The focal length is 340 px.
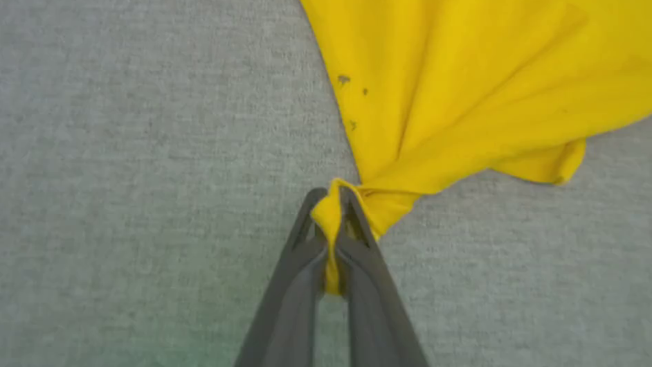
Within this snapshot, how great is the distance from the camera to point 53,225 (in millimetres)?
103

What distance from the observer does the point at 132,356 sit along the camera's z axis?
96 millimetres

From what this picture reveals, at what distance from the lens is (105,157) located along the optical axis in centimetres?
11.0

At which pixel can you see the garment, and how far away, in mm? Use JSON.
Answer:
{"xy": [500, 61], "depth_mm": 124}

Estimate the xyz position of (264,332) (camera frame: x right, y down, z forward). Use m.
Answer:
(-0.011, 0.027, 0.061)

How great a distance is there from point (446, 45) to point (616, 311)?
0.10 m

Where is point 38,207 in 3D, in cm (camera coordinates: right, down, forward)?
(-9.3, 0.8, 10.4)

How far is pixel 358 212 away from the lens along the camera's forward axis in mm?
90

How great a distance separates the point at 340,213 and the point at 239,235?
3.6 cm

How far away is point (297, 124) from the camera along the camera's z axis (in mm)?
116

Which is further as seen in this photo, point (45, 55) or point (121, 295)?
point (45, 55)

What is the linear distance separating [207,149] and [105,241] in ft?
0.14

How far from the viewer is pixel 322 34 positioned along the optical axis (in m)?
0.12

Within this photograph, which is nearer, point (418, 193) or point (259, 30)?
point (418, 193)

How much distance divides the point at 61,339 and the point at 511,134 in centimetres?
15.3

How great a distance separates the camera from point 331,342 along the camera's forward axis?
0.10m

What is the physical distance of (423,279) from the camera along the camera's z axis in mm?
105
